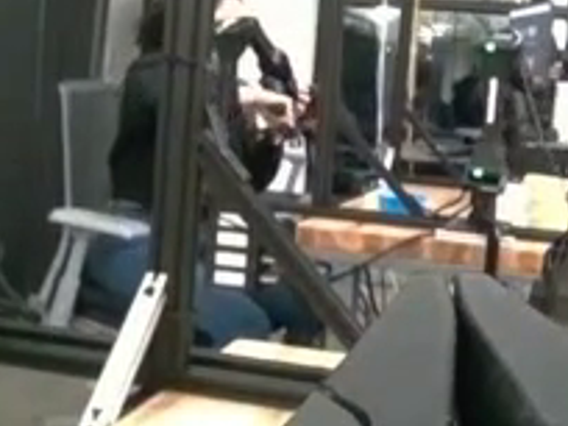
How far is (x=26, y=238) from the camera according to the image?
12.568 ft

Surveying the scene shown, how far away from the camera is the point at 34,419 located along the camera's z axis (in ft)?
10.142

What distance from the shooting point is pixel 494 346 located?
84 mm

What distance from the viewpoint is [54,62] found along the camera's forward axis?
3870 millimetres

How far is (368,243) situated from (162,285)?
0.995 meters

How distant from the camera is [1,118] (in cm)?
361.3

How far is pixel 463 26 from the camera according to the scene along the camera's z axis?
4690 millimetres

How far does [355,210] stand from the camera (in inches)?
80.05

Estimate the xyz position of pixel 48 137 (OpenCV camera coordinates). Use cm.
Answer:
(-96.8, -32.0, 390.0)

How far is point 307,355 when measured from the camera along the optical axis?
0.938 m

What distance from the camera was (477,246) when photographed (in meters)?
1.704

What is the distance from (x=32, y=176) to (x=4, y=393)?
0.950 metres

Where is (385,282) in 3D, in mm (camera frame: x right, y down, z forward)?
(210, 139, 1832)

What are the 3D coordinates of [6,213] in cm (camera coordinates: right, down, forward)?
(-107.6, -0.6, 370.5)
